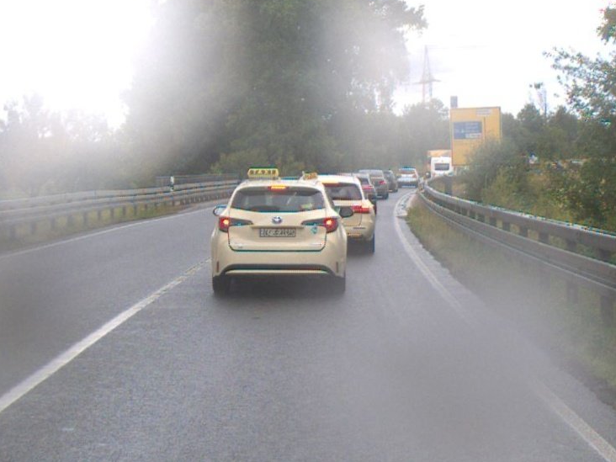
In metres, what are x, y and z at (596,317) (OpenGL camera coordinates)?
(2.94, -0.84, -13.84)

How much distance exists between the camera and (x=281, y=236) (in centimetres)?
1699

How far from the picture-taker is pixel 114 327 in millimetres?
13793

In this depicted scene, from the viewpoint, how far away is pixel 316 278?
17.2 meters

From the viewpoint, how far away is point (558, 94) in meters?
25.2

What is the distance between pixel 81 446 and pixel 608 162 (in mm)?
17283

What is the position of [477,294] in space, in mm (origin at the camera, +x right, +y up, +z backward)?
(2218, -794, -17776)

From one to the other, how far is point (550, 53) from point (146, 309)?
1214cm

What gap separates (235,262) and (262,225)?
56 cm

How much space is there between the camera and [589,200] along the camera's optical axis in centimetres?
2433

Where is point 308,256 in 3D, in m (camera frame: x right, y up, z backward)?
(0.00, -0.29, -16.96)

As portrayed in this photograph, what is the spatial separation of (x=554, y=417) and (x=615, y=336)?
374 cm

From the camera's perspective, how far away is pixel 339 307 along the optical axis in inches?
627

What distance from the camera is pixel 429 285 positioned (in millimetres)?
19079

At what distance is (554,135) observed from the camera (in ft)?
84.1

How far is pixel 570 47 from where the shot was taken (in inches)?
986
